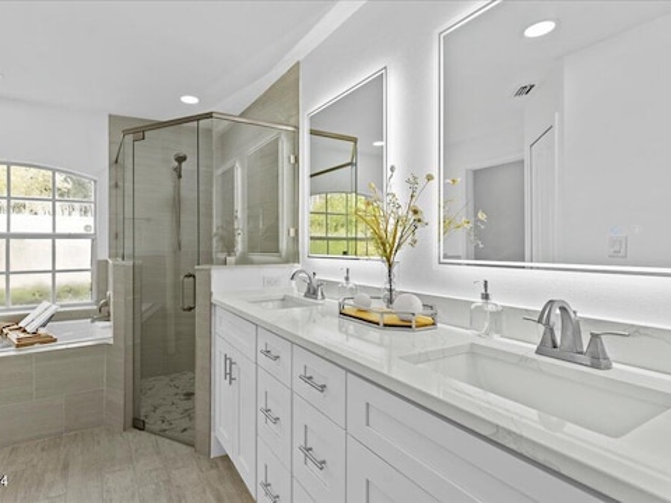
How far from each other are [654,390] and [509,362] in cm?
30

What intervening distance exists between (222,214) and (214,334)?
83 centimetres

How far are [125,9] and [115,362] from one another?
215 cm

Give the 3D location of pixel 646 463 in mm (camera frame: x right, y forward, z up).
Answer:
(404, 548, -279)

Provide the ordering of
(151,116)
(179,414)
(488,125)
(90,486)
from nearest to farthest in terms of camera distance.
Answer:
(488,125) < (90,486) < (179,414) < (151,116)

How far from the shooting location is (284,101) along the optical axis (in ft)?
9.08

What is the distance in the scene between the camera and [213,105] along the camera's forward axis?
334 centimetres

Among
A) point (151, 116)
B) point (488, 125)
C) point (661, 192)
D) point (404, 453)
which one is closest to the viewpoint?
point (404, 453)

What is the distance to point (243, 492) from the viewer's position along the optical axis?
5.98 ft

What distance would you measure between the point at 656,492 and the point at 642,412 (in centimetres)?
47

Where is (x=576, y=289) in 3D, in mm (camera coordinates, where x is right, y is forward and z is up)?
(692, 1190, -112)

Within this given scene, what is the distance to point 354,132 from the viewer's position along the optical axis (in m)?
2.11

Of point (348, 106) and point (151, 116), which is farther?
point (151, 116)

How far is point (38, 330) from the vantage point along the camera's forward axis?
101 inches

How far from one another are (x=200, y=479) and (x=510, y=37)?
7.78ft

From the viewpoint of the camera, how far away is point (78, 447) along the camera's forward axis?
2129mm

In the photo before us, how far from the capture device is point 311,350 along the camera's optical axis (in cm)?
118

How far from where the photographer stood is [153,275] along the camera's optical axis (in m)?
2.52

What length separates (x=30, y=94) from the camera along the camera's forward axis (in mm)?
2913

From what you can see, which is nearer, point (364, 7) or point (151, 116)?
point (364, 7)

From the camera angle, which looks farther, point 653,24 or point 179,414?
point 179,414

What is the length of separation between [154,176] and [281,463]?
7.13ft

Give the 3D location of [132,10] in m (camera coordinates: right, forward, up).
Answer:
(-1.10, 1.92, 1.30)
